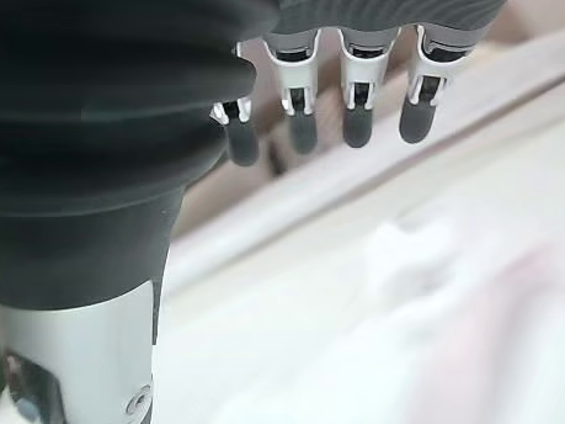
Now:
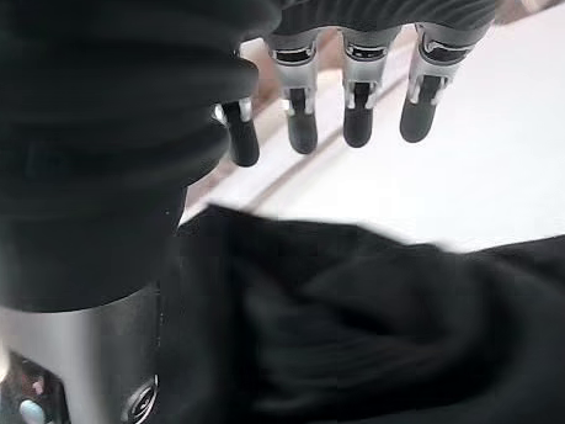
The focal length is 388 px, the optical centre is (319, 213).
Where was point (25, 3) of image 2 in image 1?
on the gripper
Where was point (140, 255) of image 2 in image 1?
on the gripper
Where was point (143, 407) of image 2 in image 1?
on the gripper
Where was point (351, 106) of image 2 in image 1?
on the gripper
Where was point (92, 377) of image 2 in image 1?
on the gripper
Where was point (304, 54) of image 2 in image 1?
on the gripper
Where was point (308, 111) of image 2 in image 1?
on the gripper
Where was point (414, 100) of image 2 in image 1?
on the gripper
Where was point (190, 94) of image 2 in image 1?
on the gripper
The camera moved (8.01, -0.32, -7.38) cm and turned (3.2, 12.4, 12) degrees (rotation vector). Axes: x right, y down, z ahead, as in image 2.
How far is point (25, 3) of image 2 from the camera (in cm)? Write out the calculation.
Same point in image 1: it moves with the camera, so can't triangulate
Estimated depth ≈ 4.0 cm
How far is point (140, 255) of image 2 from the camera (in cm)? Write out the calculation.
Same point in image 1: it moves with the camera, so can't triangulate
Estimated depth ≈ 6.5 cm
